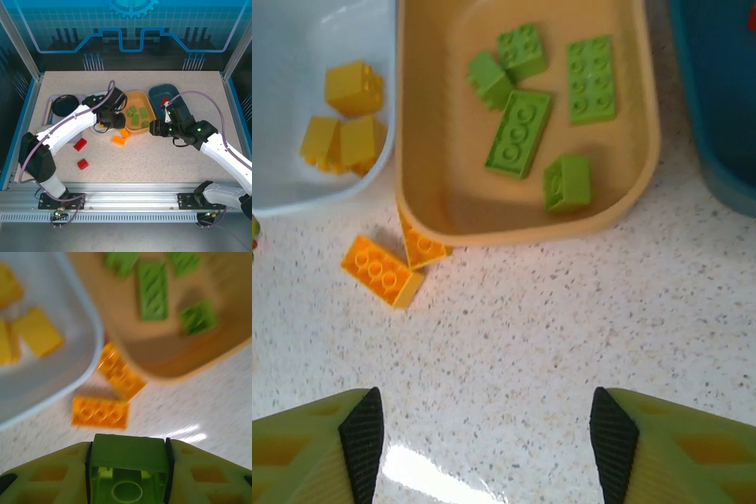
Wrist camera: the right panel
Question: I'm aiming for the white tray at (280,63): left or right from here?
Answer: left

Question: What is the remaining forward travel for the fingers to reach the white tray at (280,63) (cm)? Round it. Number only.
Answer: 37

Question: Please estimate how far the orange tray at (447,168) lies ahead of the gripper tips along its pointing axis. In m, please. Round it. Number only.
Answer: 0.25

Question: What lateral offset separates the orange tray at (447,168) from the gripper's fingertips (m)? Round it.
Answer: 0.03 left

